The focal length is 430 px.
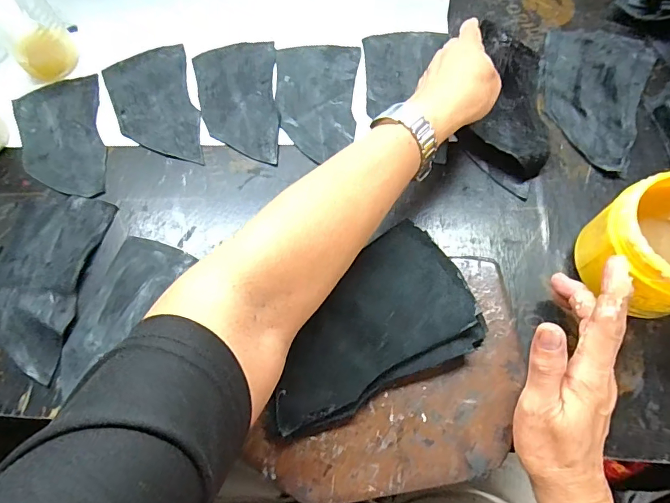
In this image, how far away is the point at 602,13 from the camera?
0.476 meters

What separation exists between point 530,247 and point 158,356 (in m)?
0.324

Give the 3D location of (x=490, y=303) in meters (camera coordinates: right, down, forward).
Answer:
(0.128, 0.042, 0.349)

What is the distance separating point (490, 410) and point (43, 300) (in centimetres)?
39.3

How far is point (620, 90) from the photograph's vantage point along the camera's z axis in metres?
0.432

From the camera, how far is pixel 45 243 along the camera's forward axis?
0.406 m

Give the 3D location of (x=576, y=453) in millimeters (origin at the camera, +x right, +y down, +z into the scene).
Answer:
(153, 127, 270)

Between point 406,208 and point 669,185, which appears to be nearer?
point 669,185

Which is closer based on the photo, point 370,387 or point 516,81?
point 370,387

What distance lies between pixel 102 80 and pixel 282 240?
36.7cm

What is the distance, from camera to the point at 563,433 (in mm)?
269

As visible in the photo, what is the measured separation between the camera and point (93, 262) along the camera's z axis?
401 millimetres

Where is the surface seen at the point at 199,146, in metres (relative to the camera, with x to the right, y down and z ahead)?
(-0.140, -0.108, 0.441)

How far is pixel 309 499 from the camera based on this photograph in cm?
30.5

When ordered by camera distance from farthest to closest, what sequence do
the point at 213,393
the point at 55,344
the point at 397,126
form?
the point at 55,344 → the point at 397,126 → the point at 213,393

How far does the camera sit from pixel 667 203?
323 mm

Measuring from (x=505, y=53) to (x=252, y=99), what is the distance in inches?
10.52

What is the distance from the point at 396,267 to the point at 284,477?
0.178m

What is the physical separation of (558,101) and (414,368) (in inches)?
12.35

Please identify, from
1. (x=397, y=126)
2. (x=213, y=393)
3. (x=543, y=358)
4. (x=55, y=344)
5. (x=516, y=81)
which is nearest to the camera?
(x=213, y=393)

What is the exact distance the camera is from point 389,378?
0.319 metres

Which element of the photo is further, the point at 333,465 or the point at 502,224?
the point at 502,224

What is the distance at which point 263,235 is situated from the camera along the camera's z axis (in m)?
0.246
